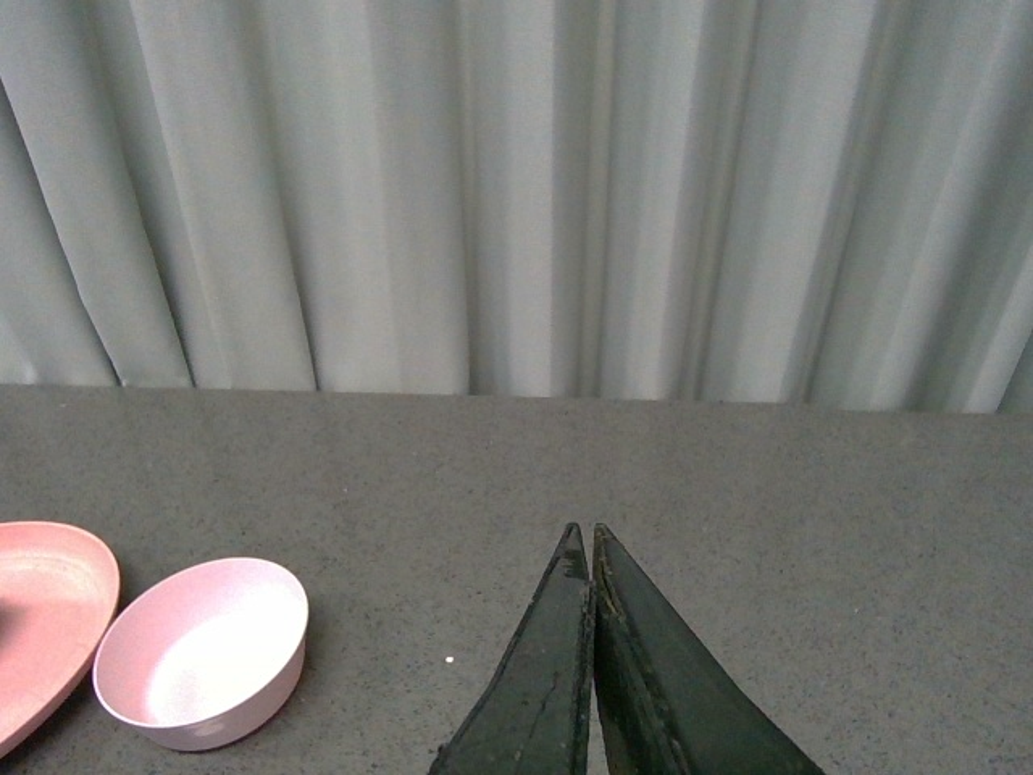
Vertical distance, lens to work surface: 35.8 cm.
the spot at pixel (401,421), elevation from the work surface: 0.0 cm.
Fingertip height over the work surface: 28.9 cm.
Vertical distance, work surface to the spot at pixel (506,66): 33.2 cm.
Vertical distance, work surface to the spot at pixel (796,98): 30.8 cm.
